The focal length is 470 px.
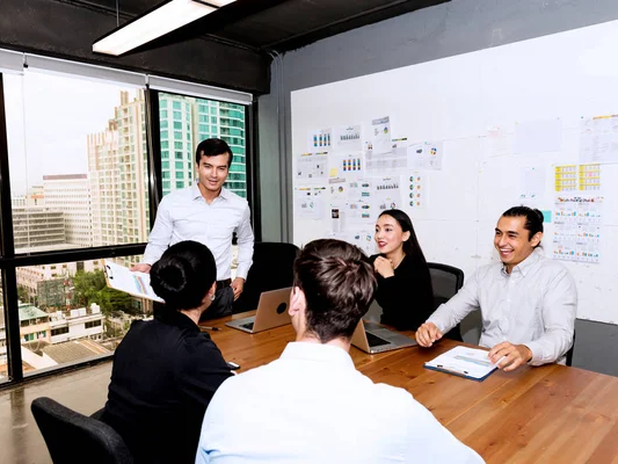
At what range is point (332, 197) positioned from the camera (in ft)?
13.6

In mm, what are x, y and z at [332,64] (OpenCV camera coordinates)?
(204, -1469, 4163)

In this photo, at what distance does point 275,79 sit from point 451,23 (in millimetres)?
1841

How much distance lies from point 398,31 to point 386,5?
24 cm

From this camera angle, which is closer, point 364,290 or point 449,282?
point 364,290

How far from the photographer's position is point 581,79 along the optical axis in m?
2.80

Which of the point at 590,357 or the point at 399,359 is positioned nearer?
the point at 399,359

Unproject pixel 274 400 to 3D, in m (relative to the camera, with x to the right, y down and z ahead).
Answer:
(-0.06, 0.29, 0.83)

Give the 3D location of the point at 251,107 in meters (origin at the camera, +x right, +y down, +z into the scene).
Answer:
(-0.58, -1.26, 4.79)

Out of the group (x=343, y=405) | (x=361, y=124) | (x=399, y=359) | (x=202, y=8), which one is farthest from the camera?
(x=361, y=124)

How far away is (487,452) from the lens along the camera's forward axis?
1184 millimetres

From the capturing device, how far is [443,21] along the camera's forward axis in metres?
3.43

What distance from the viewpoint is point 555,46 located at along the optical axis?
2.89 meters

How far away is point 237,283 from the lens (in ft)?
9.69

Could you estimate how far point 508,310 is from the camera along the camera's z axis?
7.31 feet

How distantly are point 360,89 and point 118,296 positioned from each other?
271 cm

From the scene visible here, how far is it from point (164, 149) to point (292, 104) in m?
1.24

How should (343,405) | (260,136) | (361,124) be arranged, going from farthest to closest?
(260,136) > (361,124) > (343,405)

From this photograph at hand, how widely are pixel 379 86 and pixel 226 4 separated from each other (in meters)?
1.93

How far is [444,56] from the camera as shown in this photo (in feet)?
11.3

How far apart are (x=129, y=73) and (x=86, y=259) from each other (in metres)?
1.50

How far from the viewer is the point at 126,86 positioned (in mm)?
3761

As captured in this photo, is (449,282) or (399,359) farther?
(449,282)
